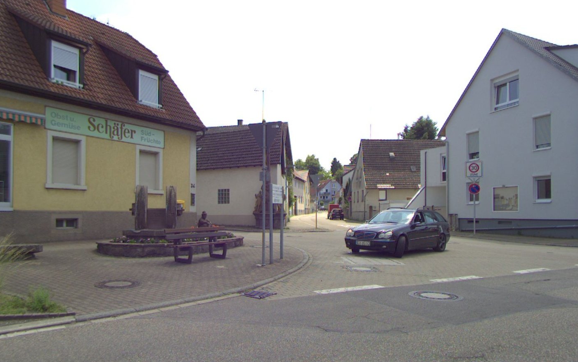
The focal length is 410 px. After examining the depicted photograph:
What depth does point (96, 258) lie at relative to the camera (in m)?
9.19

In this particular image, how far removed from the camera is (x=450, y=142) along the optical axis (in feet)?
92.5

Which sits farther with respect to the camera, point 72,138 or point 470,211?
point 470,211

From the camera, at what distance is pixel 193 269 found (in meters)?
8.19

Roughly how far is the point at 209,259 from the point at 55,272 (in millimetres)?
3365

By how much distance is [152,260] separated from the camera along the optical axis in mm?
9139

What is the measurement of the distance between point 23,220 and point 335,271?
9901 mm

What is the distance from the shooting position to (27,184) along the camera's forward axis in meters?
12.3

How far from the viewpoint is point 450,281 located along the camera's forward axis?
8193mm

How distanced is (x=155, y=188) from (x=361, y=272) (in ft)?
34.5

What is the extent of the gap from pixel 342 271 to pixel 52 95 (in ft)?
35.8

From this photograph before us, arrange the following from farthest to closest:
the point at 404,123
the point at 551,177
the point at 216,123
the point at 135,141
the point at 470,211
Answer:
the point at 404,123
the point at 216,123
the point at 470,211
the point at 551,177
the point at 135,141

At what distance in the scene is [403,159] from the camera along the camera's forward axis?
49.1 m

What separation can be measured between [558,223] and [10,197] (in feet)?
79.1

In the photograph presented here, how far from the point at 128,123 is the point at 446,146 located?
69.5 ft

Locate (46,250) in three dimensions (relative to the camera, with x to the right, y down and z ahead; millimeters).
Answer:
(-6326, 1743, 10021)

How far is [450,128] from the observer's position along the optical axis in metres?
28.2

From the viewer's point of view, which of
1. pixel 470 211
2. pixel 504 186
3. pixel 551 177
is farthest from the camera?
pixel 470 211

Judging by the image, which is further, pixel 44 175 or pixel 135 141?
pixel 135 141

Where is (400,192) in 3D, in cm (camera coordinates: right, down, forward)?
(1235, 134, 4694)

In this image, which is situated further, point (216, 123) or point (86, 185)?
point (216, 123)

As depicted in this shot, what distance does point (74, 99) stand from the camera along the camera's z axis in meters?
13.5

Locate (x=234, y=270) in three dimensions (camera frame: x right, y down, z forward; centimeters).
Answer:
(-112, 176, 816)
